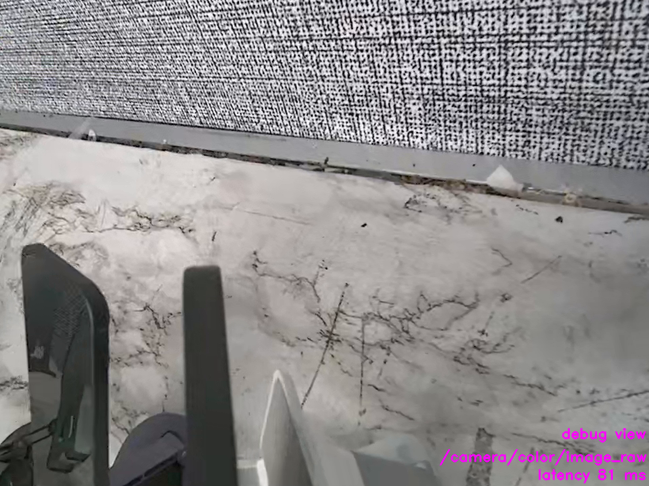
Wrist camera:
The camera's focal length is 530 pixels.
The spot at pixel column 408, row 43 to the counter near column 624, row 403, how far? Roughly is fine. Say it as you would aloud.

Twenty-one centimetres.

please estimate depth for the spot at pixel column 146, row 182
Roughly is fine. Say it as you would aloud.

Forty-five centimetres.

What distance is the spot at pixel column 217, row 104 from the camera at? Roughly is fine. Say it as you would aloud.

Forty-seven centimetres.

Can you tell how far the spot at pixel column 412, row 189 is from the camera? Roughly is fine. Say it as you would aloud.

Thirty-six centimetres.

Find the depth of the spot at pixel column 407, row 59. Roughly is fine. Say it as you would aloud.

Thirty-five centimetres.

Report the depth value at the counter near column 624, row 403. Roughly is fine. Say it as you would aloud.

Twenty-seven centimetres.

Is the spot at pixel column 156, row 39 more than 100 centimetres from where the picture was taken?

No.

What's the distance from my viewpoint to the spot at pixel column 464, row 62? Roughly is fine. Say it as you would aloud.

Thirty-four centimetres.

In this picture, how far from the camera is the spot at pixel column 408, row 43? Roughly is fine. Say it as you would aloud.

Thirty-five centimetres.

